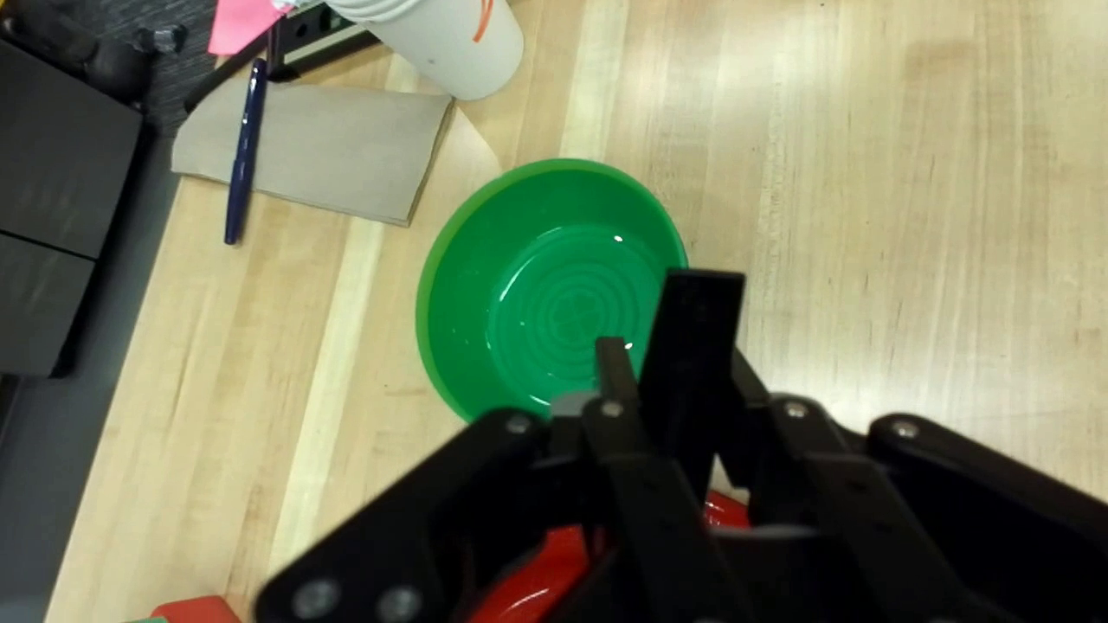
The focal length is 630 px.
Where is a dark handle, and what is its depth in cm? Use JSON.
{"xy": [241, 156], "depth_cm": 43.7}
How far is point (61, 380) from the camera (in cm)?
232.2
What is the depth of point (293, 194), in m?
0.42
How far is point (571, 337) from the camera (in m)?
0.30
